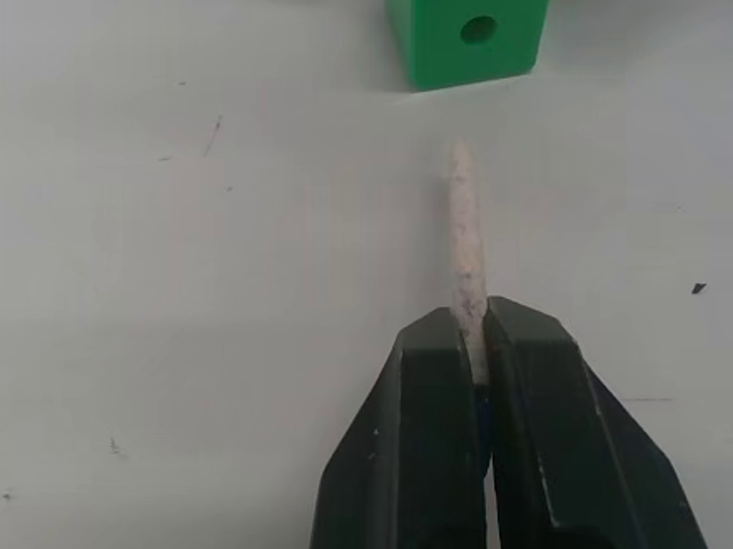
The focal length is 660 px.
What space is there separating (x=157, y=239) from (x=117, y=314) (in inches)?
0.63

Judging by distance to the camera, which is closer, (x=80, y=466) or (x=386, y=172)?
(x=80, y=466)

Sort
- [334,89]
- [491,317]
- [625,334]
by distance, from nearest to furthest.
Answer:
[491,317], [625,334], [334,89]

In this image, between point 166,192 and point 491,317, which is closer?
point 491,317

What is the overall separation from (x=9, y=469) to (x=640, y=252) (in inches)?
4.41

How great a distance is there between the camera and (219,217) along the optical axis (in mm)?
127

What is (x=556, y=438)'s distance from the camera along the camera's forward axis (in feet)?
0.21

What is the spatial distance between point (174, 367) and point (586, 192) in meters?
0.08

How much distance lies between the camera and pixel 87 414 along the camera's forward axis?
4.32 inches

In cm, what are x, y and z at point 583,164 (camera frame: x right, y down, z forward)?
(4.3, -2.2, 12.8)

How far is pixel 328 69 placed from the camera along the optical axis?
0.472ft

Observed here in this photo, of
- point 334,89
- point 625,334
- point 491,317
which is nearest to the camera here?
point 491,317

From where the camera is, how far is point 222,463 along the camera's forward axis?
104 mm

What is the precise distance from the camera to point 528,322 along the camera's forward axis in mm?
84

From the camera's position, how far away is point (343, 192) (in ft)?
0.42

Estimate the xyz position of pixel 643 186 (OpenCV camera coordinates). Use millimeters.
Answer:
(54, -17, 124)

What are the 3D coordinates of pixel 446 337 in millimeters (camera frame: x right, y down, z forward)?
(10, 8, 82)

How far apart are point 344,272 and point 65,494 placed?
5.6cm

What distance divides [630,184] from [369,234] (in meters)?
0.05

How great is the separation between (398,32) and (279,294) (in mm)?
63

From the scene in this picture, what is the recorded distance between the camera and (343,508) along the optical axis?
0.06m

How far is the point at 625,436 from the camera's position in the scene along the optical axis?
0.218ft

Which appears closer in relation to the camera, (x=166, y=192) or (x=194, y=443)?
(x=194, y=443)
